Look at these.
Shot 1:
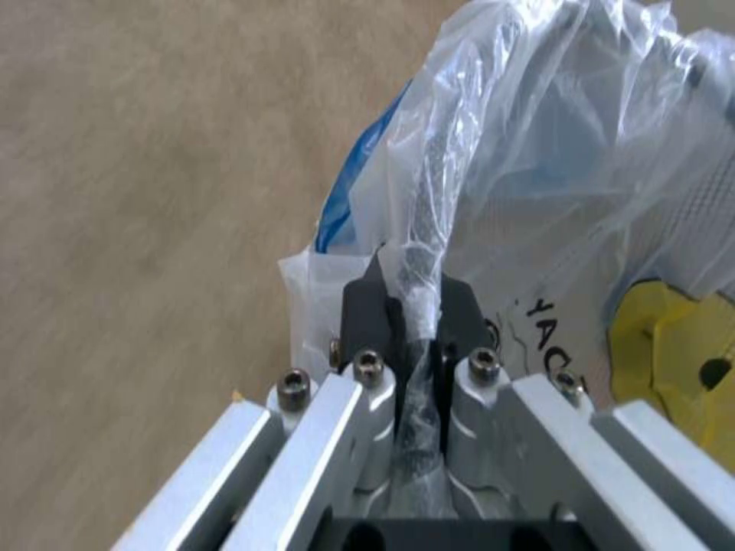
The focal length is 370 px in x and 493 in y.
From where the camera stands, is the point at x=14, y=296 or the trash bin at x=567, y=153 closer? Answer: Should be the trash bin at x=567, y=153.
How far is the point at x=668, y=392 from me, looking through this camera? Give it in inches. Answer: Its depth is about 8.3 in.
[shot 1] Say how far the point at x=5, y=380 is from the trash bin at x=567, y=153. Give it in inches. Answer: Around 19.4 in, point to point.
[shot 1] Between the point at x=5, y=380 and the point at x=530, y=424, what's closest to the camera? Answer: The point at x=530, y=424 is closest.
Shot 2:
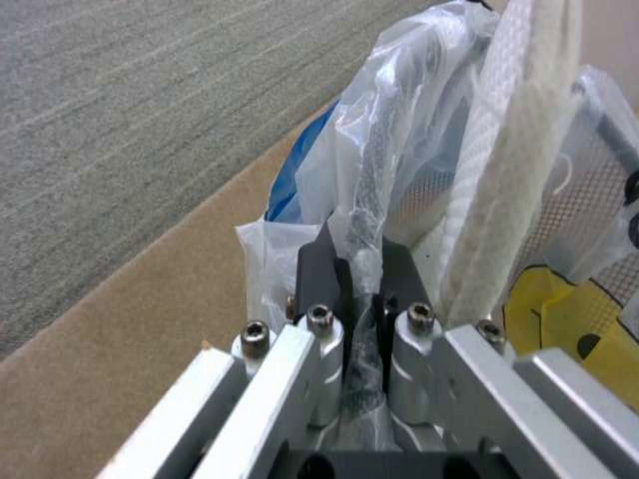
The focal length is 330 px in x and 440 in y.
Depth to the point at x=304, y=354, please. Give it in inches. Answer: 3.3 in.
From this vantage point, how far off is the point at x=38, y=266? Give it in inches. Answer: The point at x=38, y=266 sits about 17.6 in away.
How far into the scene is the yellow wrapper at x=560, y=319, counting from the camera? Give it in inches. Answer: It's roughly 8.3 in from the lens.
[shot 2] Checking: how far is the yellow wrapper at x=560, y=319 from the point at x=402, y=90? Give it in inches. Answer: I'd say 6.8 in.
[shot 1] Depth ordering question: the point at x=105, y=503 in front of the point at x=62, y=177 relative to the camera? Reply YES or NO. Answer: YES
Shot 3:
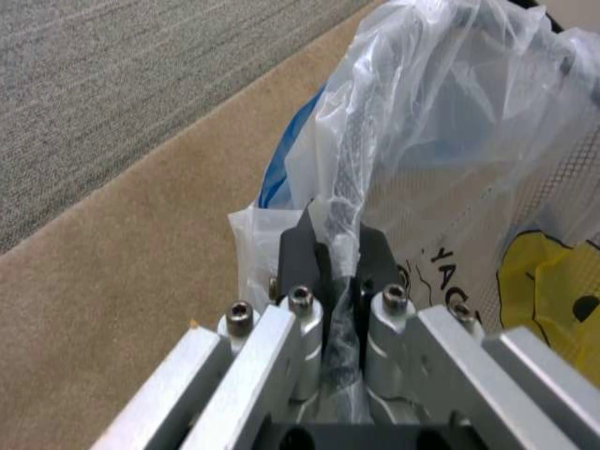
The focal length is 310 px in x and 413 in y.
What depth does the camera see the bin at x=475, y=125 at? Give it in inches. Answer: About 7.3 in.
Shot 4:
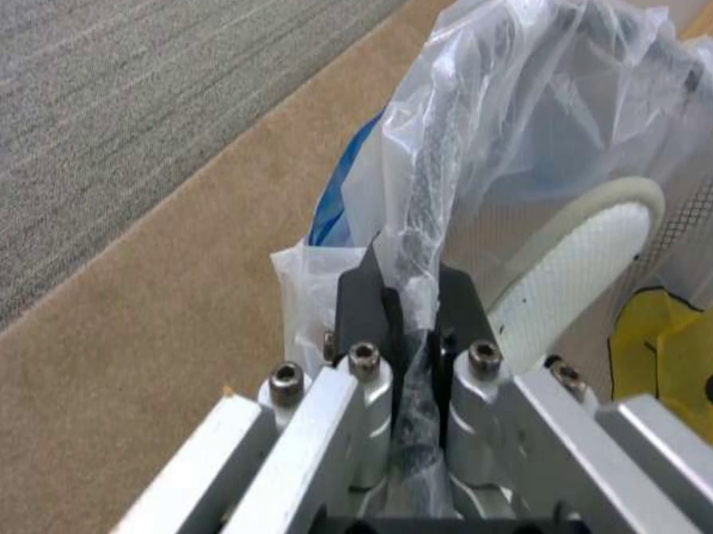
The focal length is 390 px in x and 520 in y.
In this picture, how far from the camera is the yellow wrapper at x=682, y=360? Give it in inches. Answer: 7.7 in from the camera.
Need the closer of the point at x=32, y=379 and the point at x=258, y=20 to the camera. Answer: The point at x=32, y=379 is closest.
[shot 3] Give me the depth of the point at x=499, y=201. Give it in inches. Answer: The camera is 8.4 in from the point at x=499, y=201.
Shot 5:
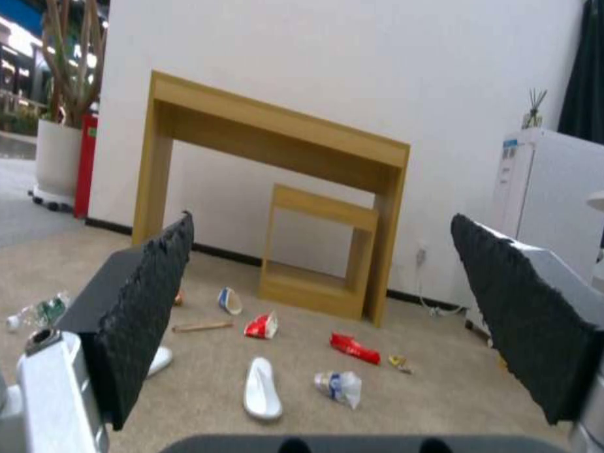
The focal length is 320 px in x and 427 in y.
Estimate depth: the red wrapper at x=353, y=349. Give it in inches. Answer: The red wrapper at x=353, y=349 sits about 52.2 in away.
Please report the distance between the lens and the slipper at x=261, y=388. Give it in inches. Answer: Approximately 36.3 in.
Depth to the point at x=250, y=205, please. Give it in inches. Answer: It's roughly 87.6 in from the lens.
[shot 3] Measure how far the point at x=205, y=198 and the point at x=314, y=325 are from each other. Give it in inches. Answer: Around 16.4 in.
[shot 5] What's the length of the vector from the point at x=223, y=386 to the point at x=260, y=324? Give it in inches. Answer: Best guess: 13.7 in.
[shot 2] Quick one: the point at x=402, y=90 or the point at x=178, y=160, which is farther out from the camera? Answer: Probably the point at x=178, y=160.
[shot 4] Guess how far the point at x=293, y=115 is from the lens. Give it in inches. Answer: Estimated at 27.2 in.
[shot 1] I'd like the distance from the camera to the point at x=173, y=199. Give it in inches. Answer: About 19.4 in from the camera.
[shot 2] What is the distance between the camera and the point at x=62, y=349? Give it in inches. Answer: Approximately 16.4 in.
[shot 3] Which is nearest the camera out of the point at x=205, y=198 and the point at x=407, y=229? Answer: The point at x=407, y=229, I think.
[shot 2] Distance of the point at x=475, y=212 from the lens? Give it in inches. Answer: 4.2 in or so.
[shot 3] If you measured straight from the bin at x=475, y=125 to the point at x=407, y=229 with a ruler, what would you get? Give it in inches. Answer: About 2.7 in apart.
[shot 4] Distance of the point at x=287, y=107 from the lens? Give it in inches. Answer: Roughly 27.5 in from the viewpoint.
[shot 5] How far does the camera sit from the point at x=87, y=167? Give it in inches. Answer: The camera is 86.7 in from the point at x=87, y=167.
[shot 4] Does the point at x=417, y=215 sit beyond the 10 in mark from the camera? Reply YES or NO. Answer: NO
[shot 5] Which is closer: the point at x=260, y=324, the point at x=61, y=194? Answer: the point at x=260, y=324
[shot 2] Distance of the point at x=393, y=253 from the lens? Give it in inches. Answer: Around 5.0 in.
